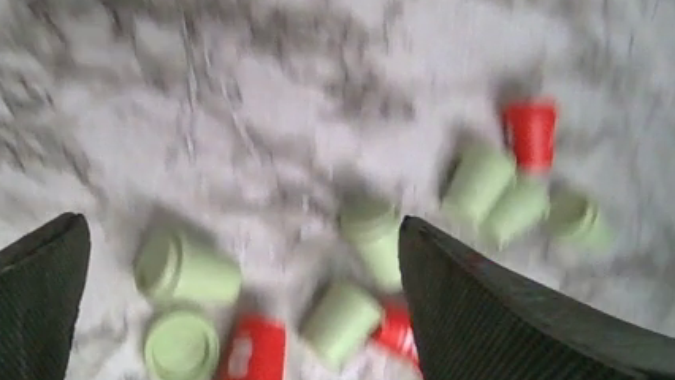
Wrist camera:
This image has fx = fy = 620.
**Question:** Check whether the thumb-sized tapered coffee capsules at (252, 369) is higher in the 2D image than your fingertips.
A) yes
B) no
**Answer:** B) no

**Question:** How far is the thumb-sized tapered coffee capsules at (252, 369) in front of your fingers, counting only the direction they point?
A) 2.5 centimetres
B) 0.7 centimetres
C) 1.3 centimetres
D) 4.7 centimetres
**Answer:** A) 2.5 centimetres

